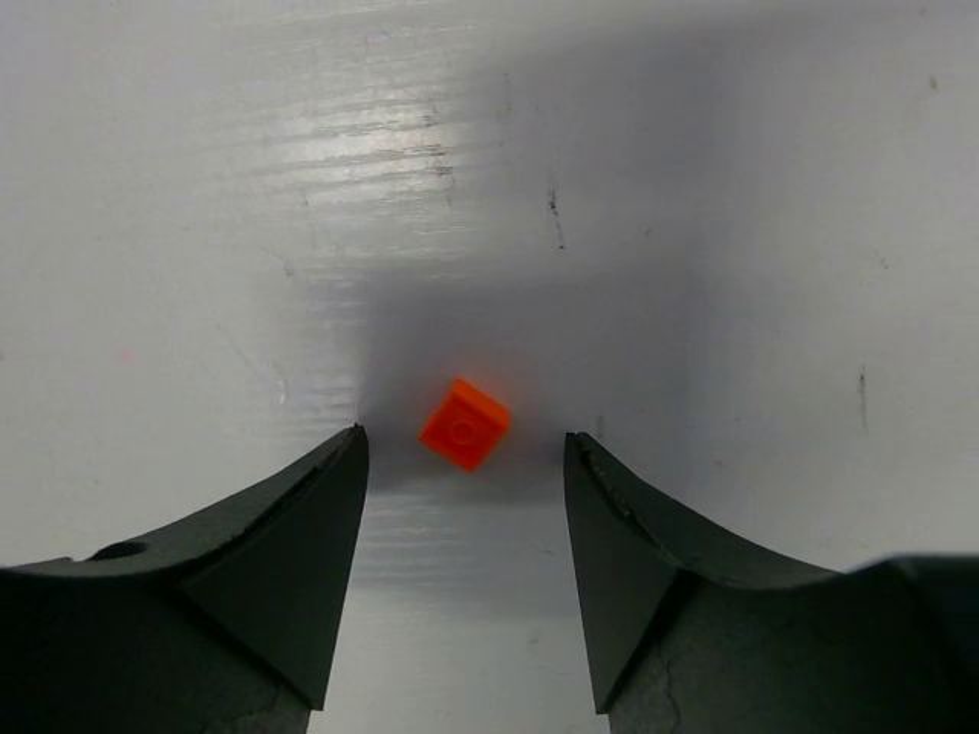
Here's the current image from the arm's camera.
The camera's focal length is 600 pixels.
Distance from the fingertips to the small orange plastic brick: 6 mm.
